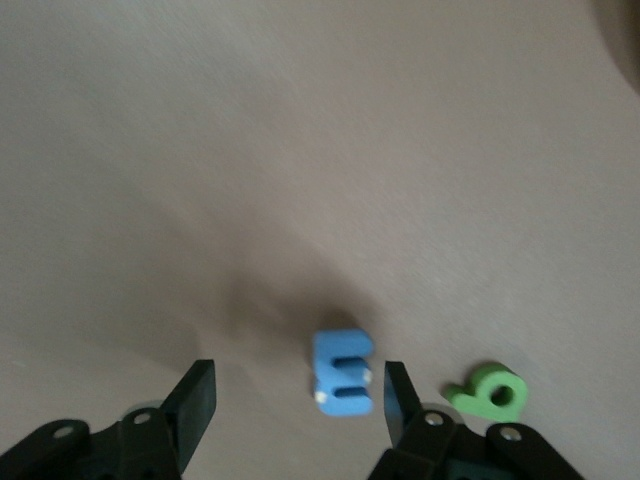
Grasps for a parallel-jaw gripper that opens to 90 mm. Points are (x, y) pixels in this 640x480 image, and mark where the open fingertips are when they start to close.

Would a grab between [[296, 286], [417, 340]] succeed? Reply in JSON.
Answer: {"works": false, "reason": "slips"}

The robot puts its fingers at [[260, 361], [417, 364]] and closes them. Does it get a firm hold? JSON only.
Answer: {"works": true}

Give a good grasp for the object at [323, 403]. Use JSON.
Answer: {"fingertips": [[288, 370], [390, 365]]}

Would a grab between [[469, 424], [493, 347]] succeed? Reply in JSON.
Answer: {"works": true}

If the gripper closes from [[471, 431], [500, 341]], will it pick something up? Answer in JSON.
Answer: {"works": true}

